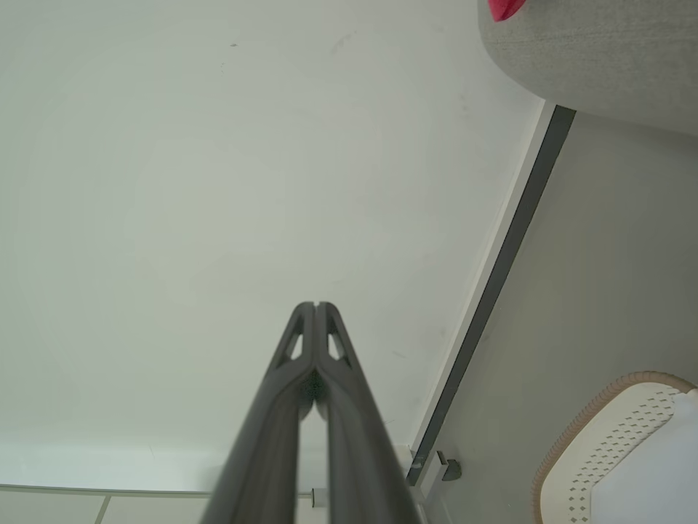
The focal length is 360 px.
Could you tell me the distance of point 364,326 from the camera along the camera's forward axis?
836 mm

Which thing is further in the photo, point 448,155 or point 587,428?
point 448,155

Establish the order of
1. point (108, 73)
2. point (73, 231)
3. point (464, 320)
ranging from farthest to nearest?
1. point (464, 320)
2. point (73, 231)
3. point (108, 73)

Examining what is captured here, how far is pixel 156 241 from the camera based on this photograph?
667 mm

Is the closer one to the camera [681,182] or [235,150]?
[681,182]

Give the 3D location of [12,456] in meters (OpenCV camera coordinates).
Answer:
(-0.954, 0.549, 0.856)

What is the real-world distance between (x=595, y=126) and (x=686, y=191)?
0.20 m

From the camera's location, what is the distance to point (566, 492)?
46.9cm

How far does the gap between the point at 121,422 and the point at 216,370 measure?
1.111ft

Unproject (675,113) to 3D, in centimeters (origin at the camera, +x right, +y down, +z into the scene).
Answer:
(20.8, -9.5, 23.9)

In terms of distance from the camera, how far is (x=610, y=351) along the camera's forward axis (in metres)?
0.56

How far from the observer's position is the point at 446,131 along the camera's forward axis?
653 millimetres

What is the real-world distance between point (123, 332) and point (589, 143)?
989 millimetres

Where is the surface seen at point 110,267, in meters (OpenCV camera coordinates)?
(-0.481, 0.009, 0.676)

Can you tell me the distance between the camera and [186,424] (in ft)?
3.01

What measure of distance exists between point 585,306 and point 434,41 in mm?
493

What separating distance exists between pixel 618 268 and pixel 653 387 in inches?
9.68

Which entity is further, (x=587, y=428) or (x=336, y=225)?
(x=336, y=225)

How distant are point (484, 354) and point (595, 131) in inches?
20.17

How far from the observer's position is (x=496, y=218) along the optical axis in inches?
29.51

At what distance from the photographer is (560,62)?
0.28 meters

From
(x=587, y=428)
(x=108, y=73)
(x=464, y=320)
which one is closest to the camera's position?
(x=587, y=428)

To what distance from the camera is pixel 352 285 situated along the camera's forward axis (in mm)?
778
